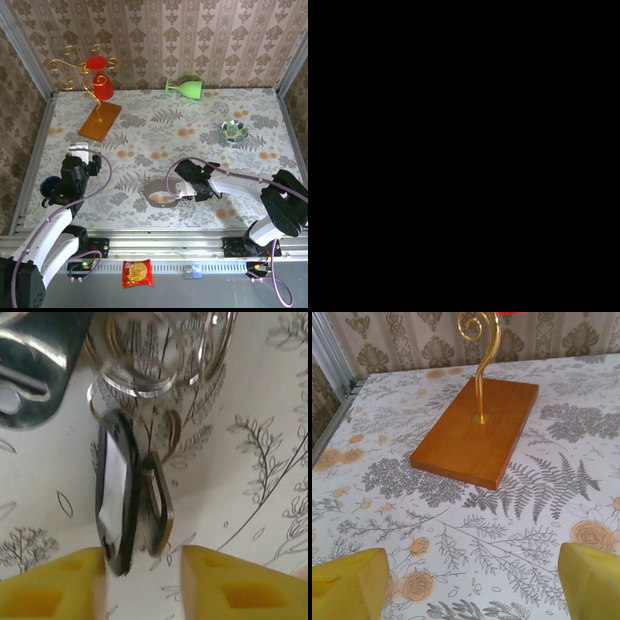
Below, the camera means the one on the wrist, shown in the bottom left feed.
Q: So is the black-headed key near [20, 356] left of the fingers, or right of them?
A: Left, that's it.
